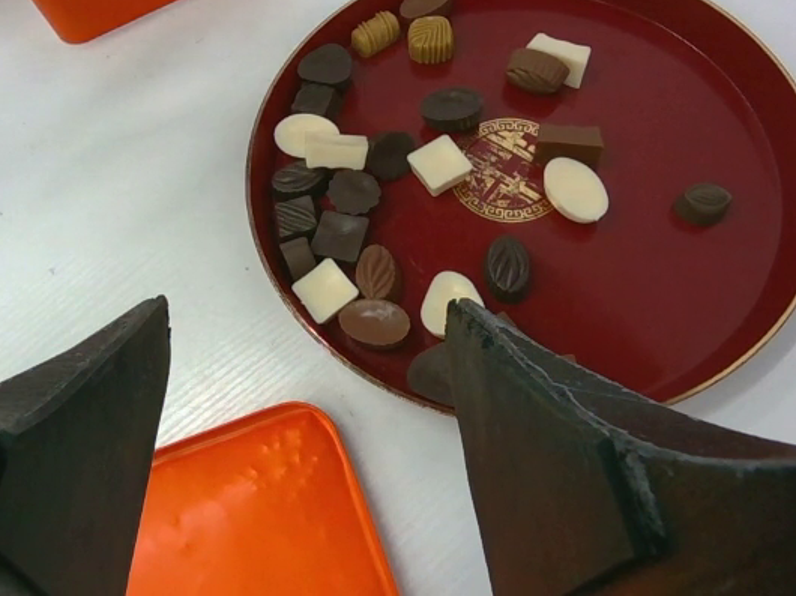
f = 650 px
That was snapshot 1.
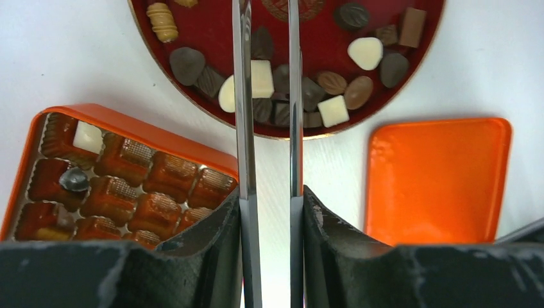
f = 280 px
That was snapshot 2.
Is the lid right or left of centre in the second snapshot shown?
Right.
